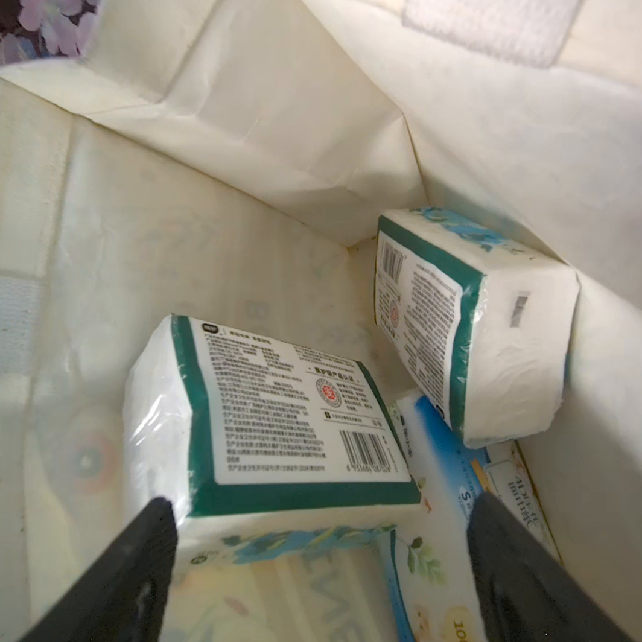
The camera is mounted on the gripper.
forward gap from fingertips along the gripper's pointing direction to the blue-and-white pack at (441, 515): 8.1 cm.
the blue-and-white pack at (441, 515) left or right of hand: Right.
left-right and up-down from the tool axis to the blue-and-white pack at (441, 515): Right: 6.8 cm, down: 10.0 cm.
